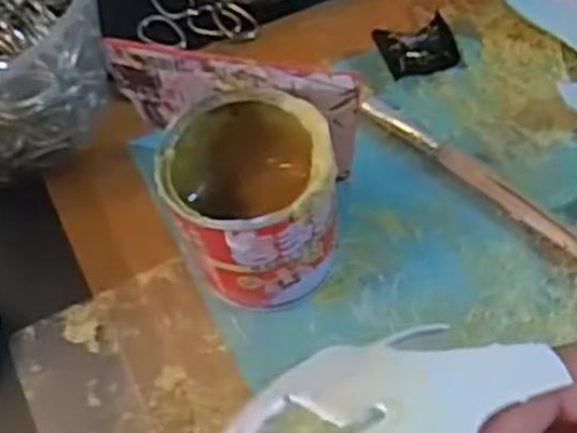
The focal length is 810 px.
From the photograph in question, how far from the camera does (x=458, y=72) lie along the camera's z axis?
1.328 feet

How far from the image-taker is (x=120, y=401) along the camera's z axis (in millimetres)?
339

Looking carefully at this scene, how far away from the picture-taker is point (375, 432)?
0.569ft

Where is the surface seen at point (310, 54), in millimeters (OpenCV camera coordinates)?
(12, -83, 422)

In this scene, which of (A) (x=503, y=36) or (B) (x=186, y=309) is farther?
(A) (x=503, y=36)

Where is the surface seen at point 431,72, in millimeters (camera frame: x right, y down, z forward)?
(72, -72, 403)

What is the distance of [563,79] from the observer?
1.286 feet

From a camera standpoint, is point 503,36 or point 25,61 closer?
point 25,61

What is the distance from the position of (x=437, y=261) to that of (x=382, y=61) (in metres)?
0.12

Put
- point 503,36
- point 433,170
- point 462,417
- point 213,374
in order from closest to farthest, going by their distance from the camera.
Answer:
point 462,417 → point 213,374 → point 433,170 → point 503,36

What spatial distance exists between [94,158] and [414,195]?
156mm

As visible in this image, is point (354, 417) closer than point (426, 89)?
Yes

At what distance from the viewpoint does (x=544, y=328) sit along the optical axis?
32.6cm

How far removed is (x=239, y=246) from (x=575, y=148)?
0.571ft

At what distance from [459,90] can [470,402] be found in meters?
0.25

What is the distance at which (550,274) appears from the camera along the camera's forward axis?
33.9 centimetres

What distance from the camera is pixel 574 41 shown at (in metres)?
0.40

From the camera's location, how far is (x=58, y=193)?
39.8 cm

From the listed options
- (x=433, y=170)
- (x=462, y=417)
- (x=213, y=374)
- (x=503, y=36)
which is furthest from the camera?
(x=503, y=36)

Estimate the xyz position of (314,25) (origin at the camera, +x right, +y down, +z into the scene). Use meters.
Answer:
(0.014, -0.101, 0.435)

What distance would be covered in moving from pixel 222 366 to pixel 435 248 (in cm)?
10.5

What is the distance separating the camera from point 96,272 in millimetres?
374
